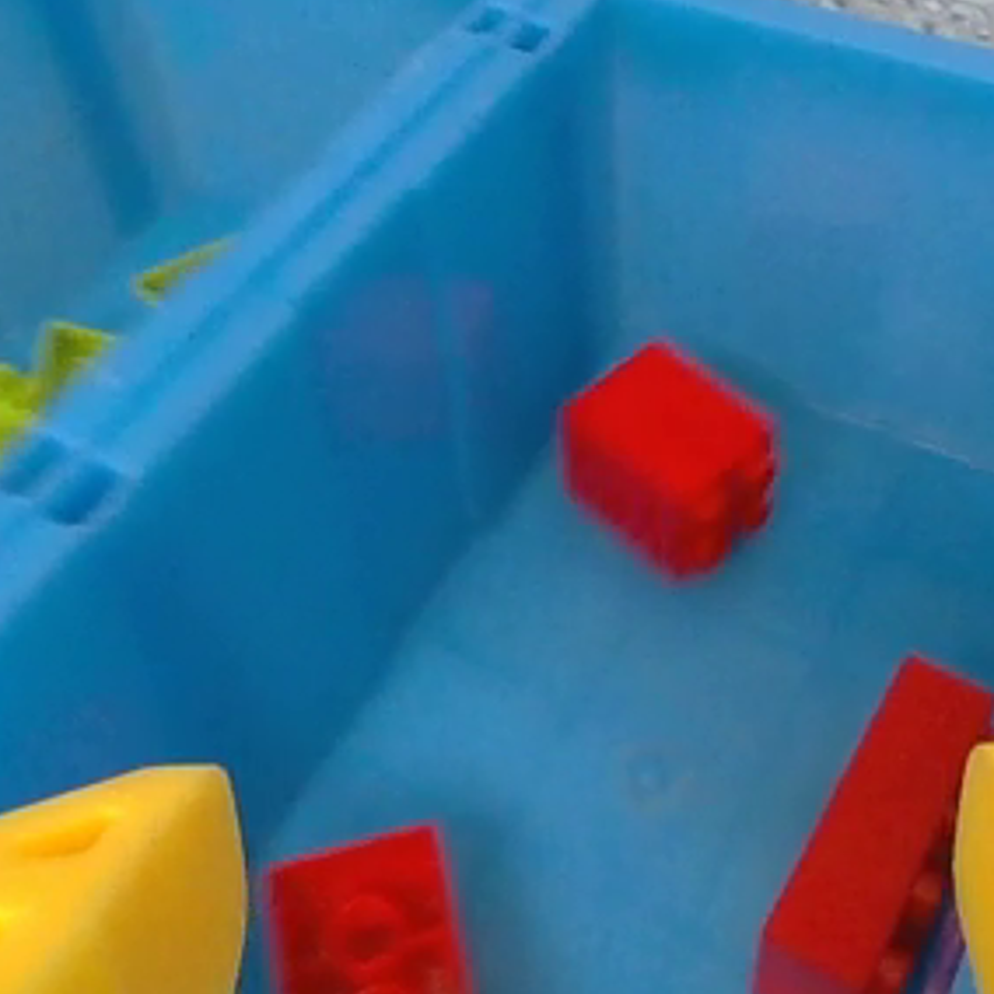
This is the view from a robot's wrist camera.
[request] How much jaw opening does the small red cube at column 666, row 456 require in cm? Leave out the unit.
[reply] 5.1
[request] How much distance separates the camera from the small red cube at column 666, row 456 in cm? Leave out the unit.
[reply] 30.6
